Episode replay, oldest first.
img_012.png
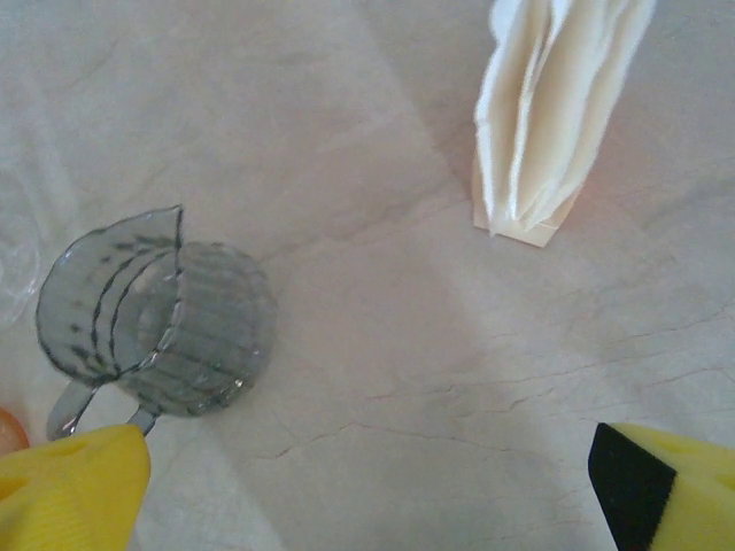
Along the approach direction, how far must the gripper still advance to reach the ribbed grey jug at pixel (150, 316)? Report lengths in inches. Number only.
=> 8
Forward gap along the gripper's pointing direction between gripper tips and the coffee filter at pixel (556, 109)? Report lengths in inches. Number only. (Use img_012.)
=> 6
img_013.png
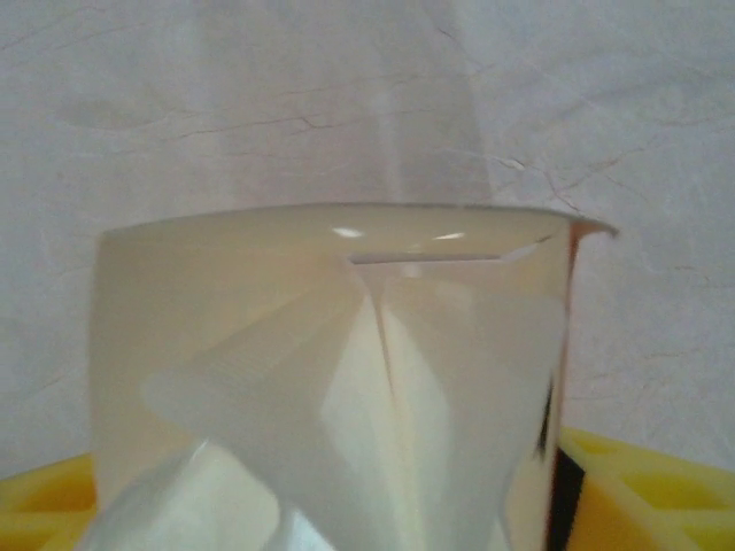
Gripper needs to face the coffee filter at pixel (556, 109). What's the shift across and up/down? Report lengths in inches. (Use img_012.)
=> 4 to the right and 2 up
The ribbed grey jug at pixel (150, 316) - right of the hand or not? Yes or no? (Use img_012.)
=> no
